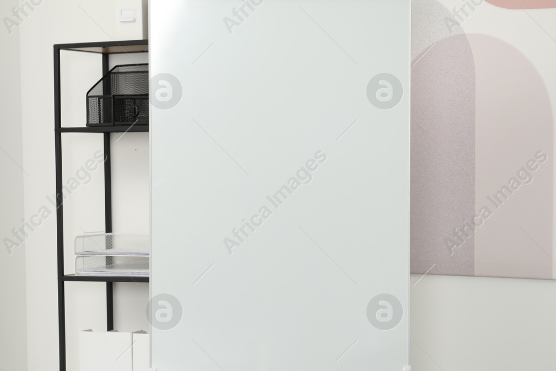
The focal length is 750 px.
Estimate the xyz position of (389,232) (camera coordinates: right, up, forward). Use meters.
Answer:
(0.39, -0.17, 2.67)

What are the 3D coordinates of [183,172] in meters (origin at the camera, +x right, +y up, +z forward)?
(-0.34, 0.05, 2.70)

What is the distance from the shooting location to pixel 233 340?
2.68 meters

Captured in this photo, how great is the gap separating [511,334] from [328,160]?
100cm

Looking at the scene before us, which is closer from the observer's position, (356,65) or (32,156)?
(356,65)

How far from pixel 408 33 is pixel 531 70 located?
0.53 m

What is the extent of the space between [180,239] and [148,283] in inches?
19.8

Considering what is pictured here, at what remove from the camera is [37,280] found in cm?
352

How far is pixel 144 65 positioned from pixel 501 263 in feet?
5.31

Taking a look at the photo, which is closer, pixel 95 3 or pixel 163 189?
pixel 163 189

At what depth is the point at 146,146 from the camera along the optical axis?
3.34 m

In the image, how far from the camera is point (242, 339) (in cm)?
268

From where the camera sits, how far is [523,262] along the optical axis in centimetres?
286

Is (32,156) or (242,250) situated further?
(32,156)

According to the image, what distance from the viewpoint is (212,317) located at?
8.80 ft

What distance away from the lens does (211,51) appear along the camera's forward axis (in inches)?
106

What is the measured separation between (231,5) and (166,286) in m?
1.03

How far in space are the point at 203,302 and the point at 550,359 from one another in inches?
52.3

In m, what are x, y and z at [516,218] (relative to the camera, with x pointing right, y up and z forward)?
(0.91, -0.13, 2.87)

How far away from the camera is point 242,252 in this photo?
2.68 meters

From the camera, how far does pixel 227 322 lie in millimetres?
2681
